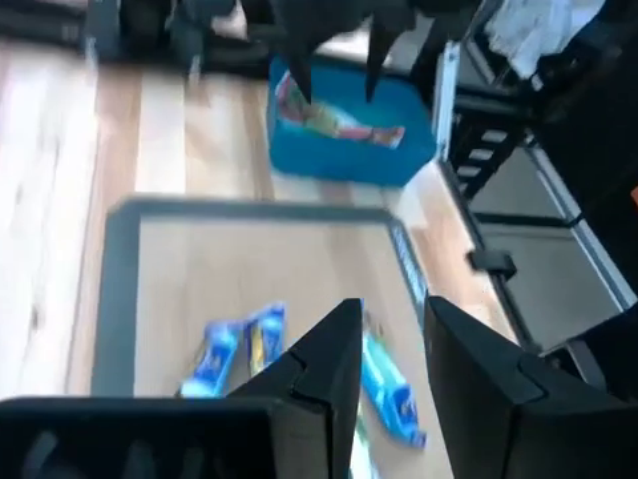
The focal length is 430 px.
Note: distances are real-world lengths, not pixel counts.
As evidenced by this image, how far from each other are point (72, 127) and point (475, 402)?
474 mm

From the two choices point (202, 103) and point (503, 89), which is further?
point (503, 89)

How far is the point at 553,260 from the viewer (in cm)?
186.4

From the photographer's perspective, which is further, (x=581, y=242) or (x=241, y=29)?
(x=581, y=242)

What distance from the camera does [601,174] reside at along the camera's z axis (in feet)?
6.47

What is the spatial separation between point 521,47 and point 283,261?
271.1 centimetres

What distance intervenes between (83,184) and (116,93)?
13.4 centimetres

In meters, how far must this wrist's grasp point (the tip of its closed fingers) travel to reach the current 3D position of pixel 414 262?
0.36

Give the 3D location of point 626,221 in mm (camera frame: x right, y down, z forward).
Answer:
(1405, -83, 1838)

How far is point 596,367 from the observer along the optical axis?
14.51 inches

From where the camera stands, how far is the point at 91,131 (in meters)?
0.44

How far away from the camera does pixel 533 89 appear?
2.280 ft

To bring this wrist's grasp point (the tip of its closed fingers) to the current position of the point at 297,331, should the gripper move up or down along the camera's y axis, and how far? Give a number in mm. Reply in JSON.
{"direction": "down", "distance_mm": 59}

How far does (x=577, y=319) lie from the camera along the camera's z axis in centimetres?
168.4

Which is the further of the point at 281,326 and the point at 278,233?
the point at 278,233

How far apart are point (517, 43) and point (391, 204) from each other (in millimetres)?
2602

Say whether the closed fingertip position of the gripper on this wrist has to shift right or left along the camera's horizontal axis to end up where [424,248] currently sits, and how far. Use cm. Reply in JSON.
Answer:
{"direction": "right", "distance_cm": 9.9}

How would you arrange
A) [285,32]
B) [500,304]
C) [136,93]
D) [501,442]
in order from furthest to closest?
[136,93], [500,304], [285,32], [501,442]

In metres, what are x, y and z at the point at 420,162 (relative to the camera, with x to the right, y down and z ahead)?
(0.117, -0.087, 0.486)

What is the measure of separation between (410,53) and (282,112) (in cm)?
25.6

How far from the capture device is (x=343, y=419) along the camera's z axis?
0.218 ft

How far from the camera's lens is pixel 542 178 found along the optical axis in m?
2.25

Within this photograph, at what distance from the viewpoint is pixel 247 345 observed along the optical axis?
0.34m

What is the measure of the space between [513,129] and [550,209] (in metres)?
1.63

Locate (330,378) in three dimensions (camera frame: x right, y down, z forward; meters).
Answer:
(0.002, 0.021, 0.065)

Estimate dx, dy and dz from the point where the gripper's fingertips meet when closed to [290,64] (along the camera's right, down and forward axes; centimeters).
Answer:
(-4.0, -15.0, 21.5)

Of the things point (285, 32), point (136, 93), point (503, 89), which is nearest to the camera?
point (285, 32)
